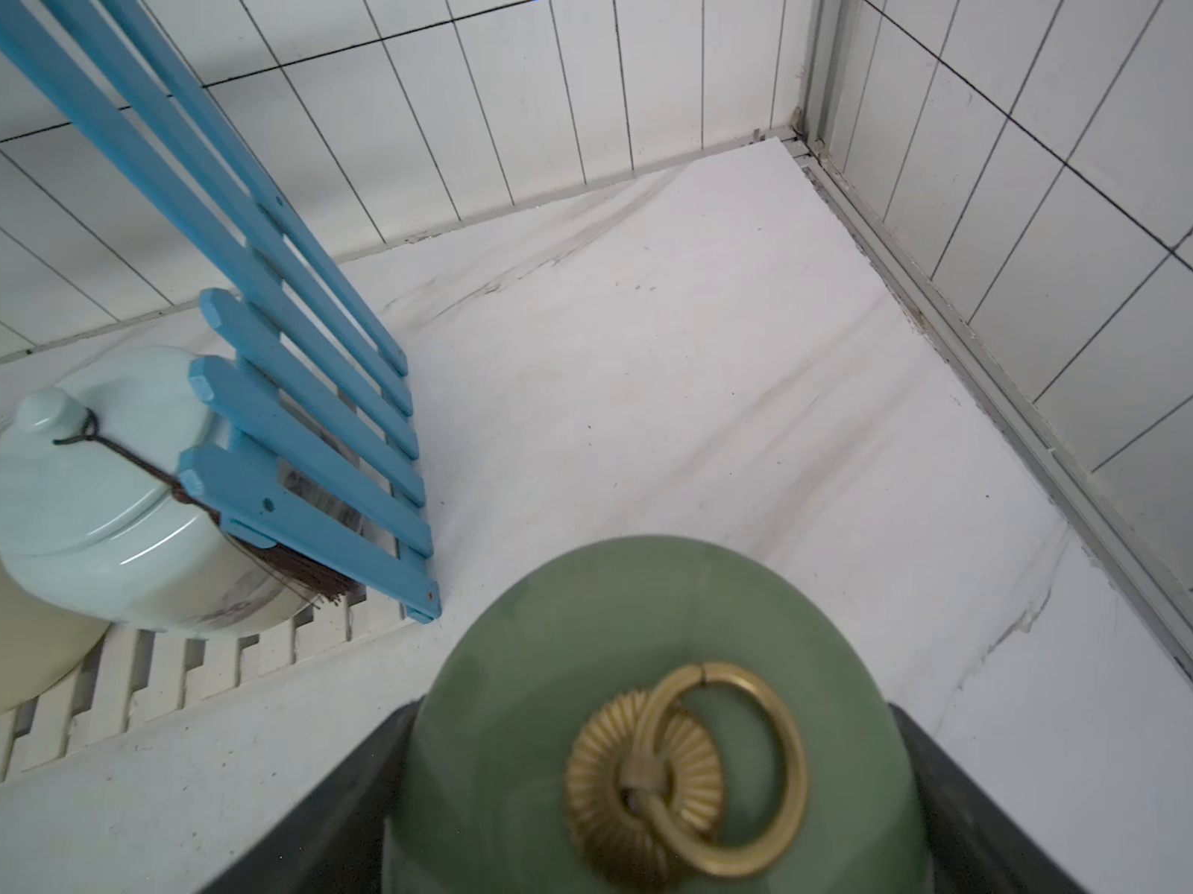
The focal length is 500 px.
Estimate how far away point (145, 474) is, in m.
0.210
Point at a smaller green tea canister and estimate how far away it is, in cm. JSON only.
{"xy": [657, 737], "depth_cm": 6.4}
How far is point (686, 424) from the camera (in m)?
0.353
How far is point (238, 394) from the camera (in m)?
0.199
